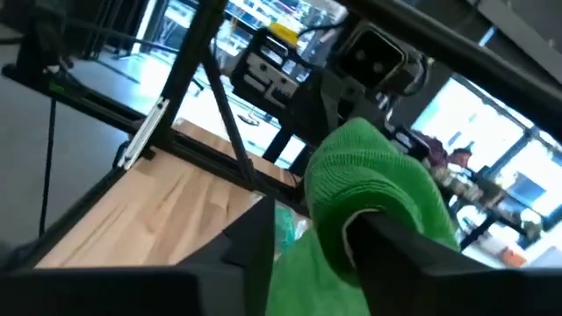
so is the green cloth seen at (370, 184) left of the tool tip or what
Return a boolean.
False
